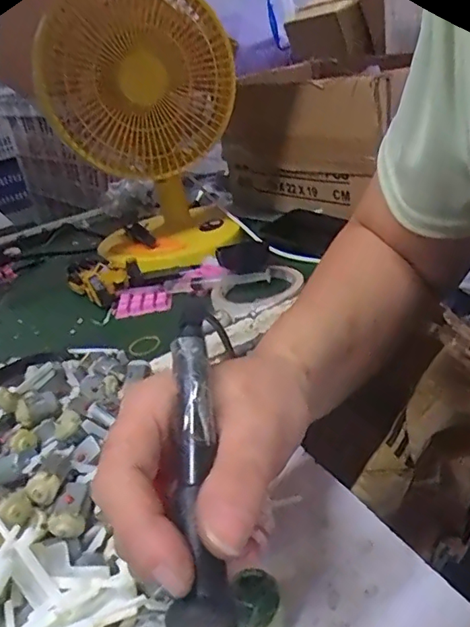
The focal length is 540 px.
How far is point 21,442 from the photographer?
13.28 inches

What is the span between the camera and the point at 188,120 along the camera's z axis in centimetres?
62.2

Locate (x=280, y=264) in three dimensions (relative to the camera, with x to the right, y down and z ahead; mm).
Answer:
(49, -53, 569)

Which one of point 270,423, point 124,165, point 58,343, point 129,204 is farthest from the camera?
point 129,204

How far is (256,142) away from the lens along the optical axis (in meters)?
0.810

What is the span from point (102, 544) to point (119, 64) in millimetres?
495

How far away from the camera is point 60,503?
11.86 inches

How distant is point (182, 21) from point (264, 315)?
0.375 meters

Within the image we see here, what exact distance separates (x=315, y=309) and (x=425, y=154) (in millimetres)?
107

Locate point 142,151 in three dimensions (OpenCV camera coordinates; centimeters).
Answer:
(-10.7, -18.9, 62.1)

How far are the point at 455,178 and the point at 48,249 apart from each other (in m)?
0.649

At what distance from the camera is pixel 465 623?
0.802 ft

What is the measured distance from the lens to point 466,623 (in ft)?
0.801

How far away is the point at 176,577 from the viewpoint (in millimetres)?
169

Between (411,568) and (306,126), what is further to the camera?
(306,126)

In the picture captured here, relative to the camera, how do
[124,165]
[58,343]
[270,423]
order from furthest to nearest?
1. [124,165]
2. [58,343]
3. [270,423]

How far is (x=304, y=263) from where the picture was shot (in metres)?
0.573

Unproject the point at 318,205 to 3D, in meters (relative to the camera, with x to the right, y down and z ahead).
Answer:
(0.112, -0.145, 0.711)

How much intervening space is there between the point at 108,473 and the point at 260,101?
0.724 meters

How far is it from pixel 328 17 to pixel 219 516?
1450 millimetres

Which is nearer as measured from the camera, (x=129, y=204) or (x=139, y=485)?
(x=139, y=485)

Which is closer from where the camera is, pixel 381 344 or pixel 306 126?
pixel 381 344

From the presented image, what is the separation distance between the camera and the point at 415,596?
10.19 inches
